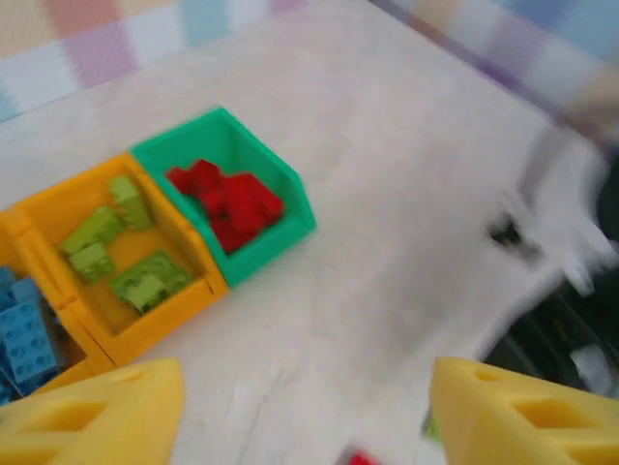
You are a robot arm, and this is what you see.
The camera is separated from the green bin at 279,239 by 405 mm.
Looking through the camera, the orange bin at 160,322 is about 349 mm away.
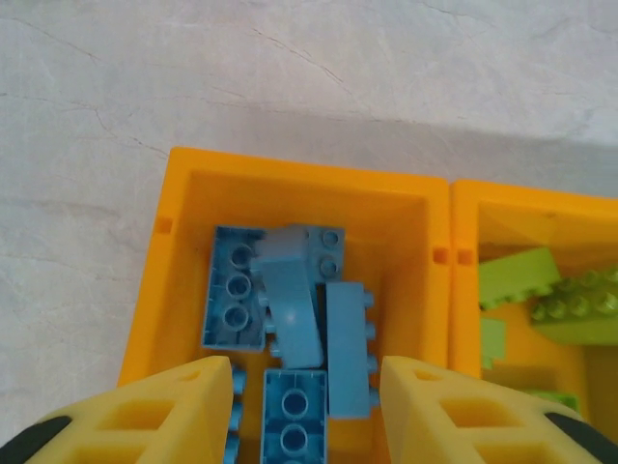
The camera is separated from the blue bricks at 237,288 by 198 mm.
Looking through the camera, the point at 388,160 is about 249 mm away.
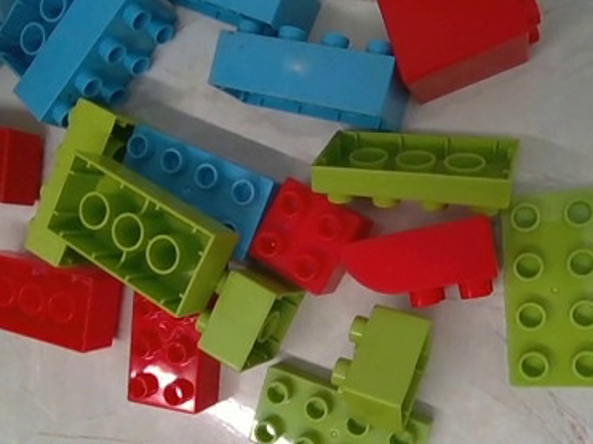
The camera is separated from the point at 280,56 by 216 mm.
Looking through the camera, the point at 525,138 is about 218 mm away.
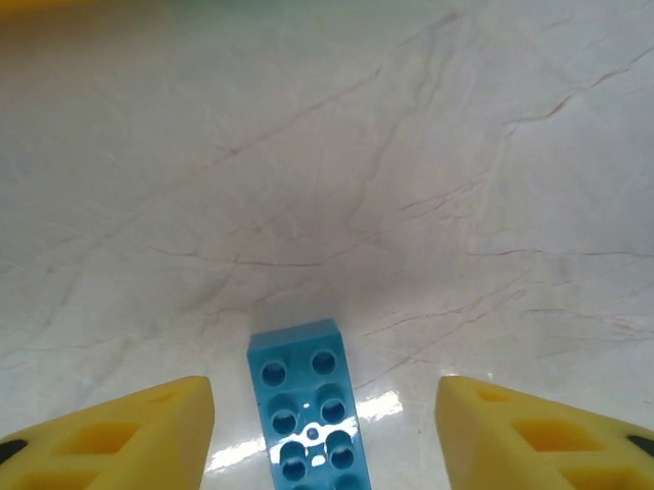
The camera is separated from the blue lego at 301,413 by 131 mm.
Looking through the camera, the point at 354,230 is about 150 mm away.
